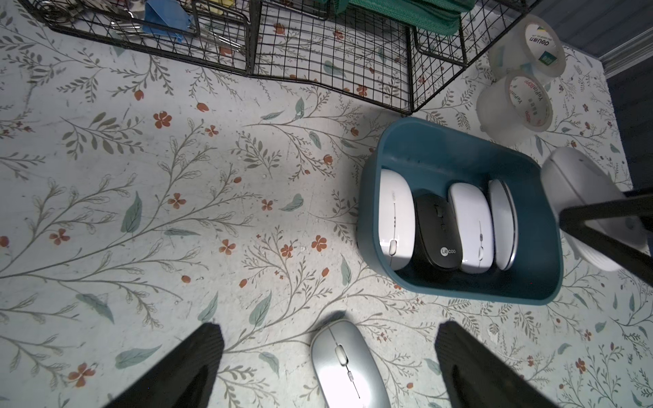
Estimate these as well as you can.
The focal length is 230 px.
At what distance from the camera does the black mouse at x=438, y=245 appear, in cm? -> Estimated at 25.6 centimetres.
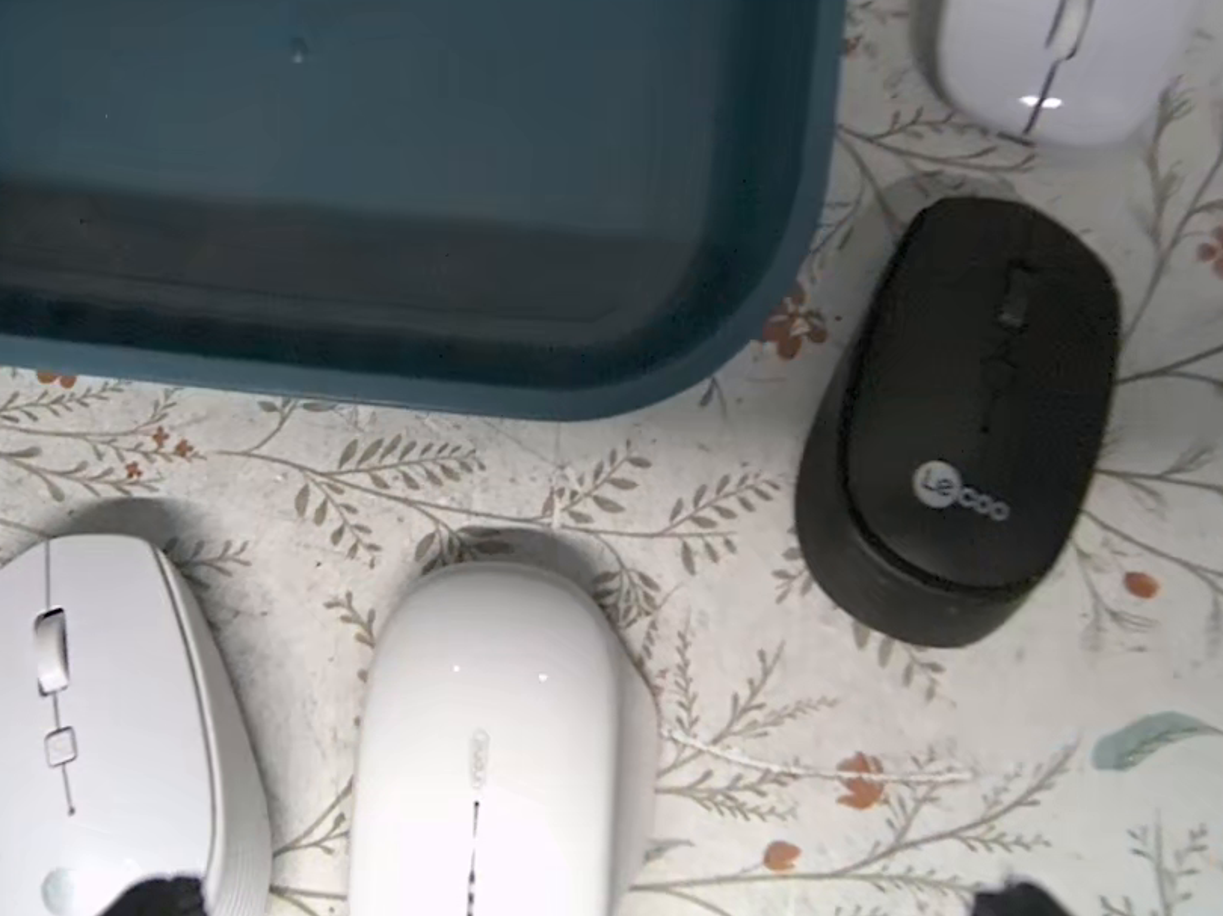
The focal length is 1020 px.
At what distance from the camera does the black mouse appear, in cm? -> Estimated at 22.2 centimetres.
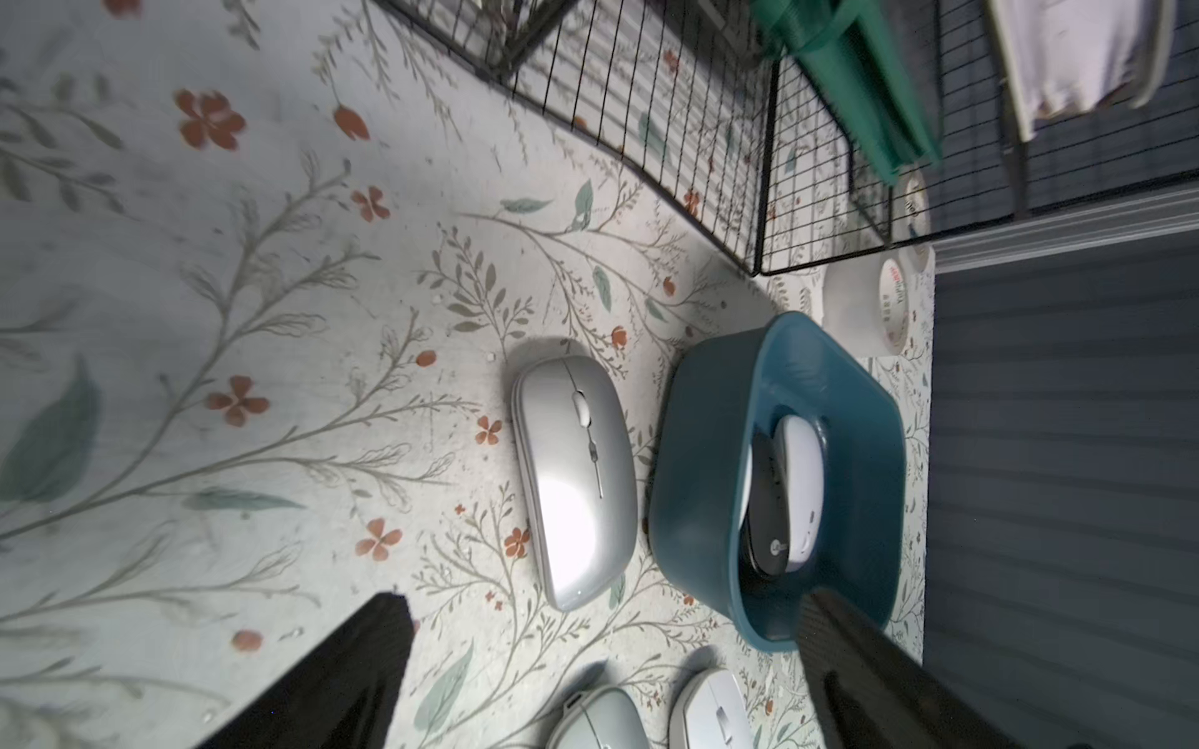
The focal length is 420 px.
At what distance from the camera does the dark teal storage box appear, in cm? -> Estimated at 30.2 centimetres.
